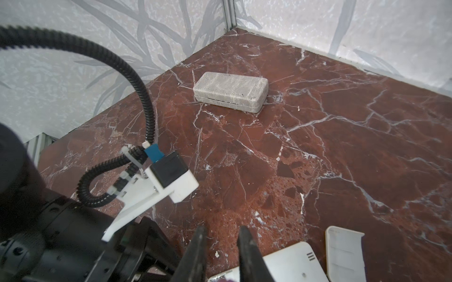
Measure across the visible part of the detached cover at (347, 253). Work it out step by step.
Real size ≈ 4.0 cm
Opposite edges: (326, 255), (362, 253)
Size in the image = √((362 - 326)² + (255 - 253)²) = 36 px
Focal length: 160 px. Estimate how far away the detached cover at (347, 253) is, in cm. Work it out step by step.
Distance = focal length × real size / size in the image = 160 × 4.0 / 36 = 17.8 cm
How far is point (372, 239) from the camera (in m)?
0.182
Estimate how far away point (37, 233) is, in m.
0.121
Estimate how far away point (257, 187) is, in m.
0.246
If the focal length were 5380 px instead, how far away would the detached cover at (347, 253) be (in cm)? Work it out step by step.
Distance = focal length × real size / size in the image = 5380 × 4.0 / 36 = 597.8 cm
